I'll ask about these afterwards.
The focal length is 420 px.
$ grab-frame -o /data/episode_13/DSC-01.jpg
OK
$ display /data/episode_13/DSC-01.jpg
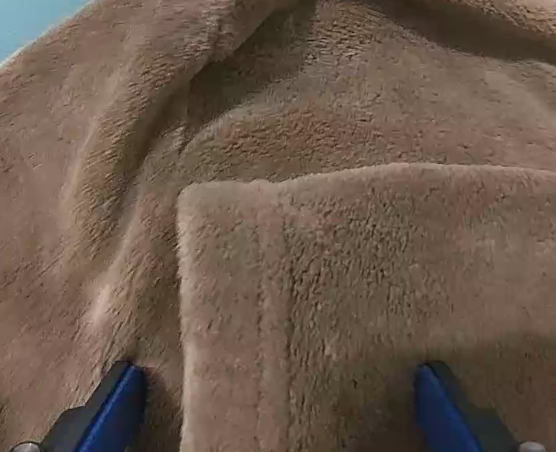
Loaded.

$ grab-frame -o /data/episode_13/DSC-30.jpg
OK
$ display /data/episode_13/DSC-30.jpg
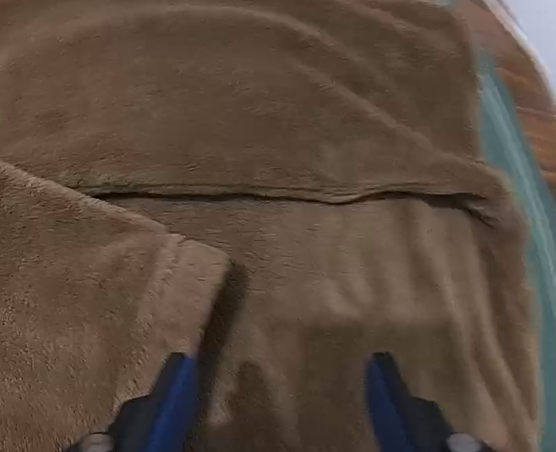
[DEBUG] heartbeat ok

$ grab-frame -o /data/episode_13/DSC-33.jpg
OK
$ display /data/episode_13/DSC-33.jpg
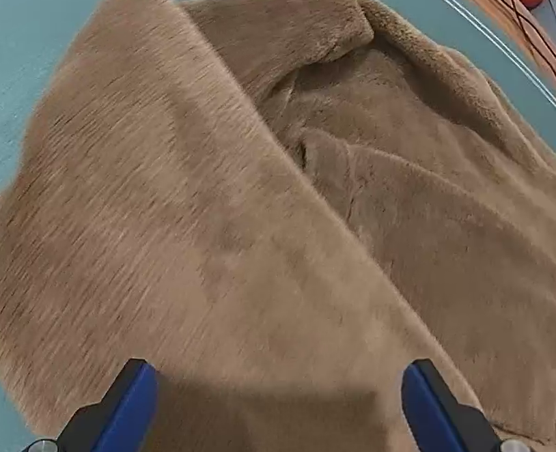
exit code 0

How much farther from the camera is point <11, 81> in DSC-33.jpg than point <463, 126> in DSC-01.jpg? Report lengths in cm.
4.0 cm
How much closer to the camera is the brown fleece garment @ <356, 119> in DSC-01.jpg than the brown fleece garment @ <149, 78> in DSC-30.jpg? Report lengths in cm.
5.4 cm
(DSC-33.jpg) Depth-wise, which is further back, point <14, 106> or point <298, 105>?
Point <298, 105>
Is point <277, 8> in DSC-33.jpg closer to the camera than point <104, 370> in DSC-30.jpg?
Nope
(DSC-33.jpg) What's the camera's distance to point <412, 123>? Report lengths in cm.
26.2 cm
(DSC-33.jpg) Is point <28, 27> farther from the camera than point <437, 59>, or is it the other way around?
Point <437, 59>
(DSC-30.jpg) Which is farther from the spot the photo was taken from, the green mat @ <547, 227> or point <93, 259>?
The green mat @ <547, 227>
